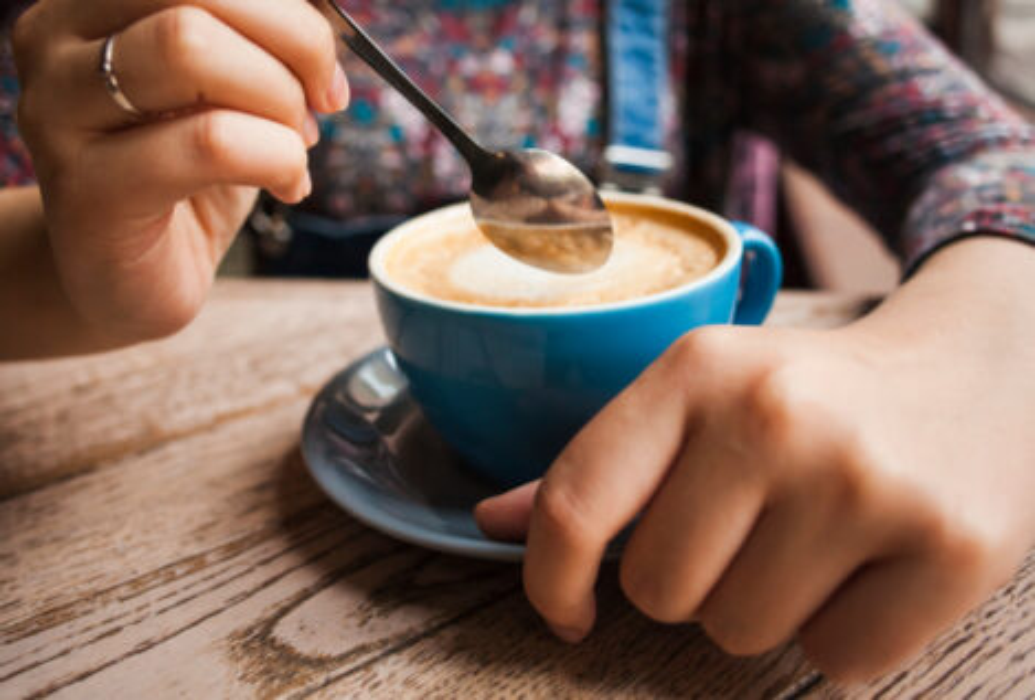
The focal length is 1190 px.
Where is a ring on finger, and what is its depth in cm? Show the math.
Pixel: (115, 80)
Opposite edges: (104, 40), (135, 118)
Size in the image = √((135 − 104)² + (118 − 40)²) = 84 px
True size ≈ 2.0 cm
Depth = focal length × true size ÷ size in the image = 1190 × 2.0 ÷ 84 = 28.3 cm
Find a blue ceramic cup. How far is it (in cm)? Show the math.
Pixel: (552, 350)
Opposite edges: (411, 389), (782, 266)
Size in the image = √((782 − 411)² + (389 − 266)²) = 391 px
True size ≈ 10.4 cm
Depth = focal length × true size ÷ size in the image = 1190 × 10.4 ÷ 391 = 31.7 cm
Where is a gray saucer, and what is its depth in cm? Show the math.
Pixel: (393, 462)
Opposite edges: (325, 387), (495, 559)
Size in the image = √((495 − 325)² + (559 − 387)²) = 242 px
True size ≈ 7.0 cm
Depth = focal length × true size ÷ size in the image = 1190 × 7.0 ÷ 242 = 34.4 cm
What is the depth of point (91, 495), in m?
0.349
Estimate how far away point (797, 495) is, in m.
0.254
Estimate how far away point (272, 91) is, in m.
0.296
